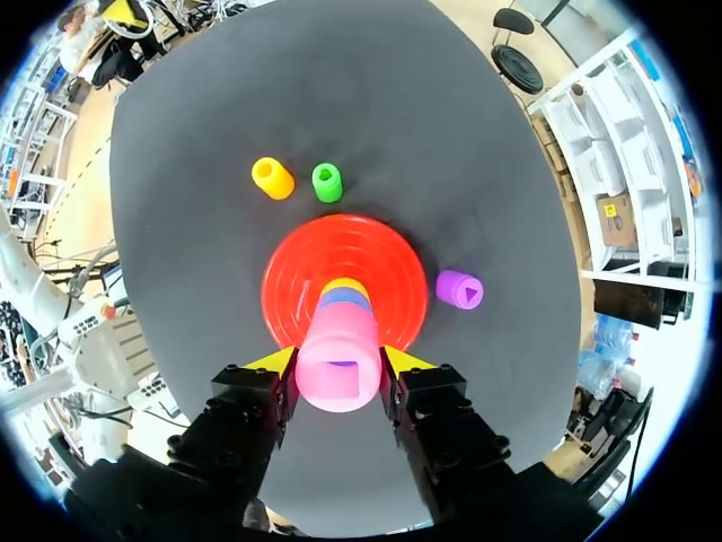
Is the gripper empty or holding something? The gripper is holding a pink object.
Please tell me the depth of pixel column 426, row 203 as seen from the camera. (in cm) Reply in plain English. Roughly 24.7 cm.
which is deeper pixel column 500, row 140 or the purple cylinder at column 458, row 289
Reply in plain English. It would be pixel column 500, row 140.
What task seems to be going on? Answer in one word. Stacking
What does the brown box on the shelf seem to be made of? It seems to be made of cardboard.
